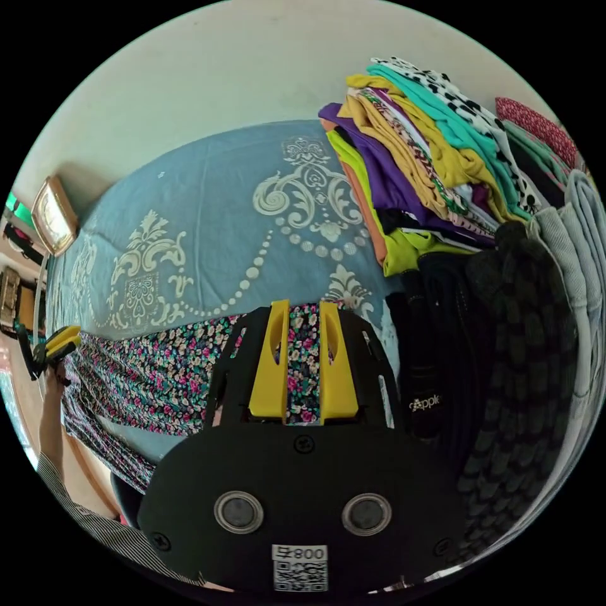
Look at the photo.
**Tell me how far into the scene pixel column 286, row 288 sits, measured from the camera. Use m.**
About 0.306m.

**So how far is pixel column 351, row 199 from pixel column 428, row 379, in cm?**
About 36.3cm.

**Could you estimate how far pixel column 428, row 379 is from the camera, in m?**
About 0.159m.

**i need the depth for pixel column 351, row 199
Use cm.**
About 33.5cm.

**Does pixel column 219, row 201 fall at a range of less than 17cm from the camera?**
No.

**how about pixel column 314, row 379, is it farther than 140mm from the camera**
Yes.

